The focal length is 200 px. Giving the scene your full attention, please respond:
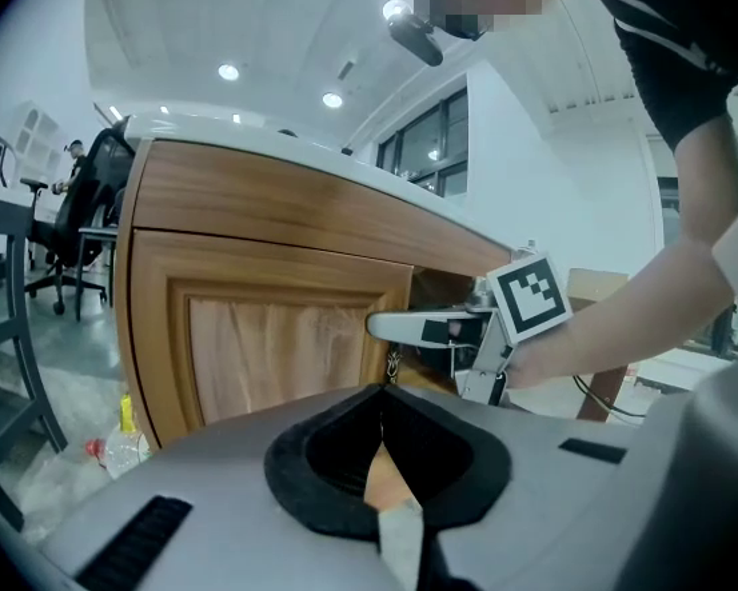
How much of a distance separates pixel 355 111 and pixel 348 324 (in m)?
6.789

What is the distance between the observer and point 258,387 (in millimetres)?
172

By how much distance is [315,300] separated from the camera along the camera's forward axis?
18.7cm

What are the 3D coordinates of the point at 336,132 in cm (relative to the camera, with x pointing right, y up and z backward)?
(-107.7, 514.2, -523.1)

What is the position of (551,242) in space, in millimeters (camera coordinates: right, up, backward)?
(2068, 582, -1730)

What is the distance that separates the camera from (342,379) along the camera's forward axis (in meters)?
0.216

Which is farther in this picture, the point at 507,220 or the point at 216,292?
the point at 507,220

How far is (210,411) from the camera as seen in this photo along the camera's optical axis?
151 mm

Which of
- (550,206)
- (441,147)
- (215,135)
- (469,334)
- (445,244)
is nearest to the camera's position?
(215,135)

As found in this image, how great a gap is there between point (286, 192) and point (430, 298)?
0.498 m

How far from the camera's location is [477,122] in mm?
2378

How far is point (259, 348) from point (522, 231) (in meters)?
2.855

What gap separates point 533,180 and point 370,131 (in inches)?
199.54

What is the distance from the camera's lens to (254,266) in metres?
0.154

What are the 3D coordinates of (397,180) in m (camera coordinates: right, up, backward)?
(0.031, 0.130, -0.205)

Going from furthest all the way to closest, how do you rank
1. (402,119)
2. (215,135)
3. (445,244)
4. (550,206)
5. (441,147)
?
1. (402,119)
2. (441,147)
3. (550,206)
4. (445,244)
5. (215,135)

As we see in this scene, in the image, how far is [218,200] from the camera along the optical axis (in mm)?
128

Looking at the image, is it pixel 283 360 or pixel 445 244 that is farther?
pixel 445 244

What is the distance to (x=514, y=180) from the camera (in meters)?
2.045

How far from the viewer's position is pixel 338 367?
212 millimetres

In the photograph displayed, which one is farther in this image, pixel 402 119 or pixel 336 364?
pixel 402 119

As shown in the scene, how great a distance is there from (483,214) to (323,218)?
3.055 m
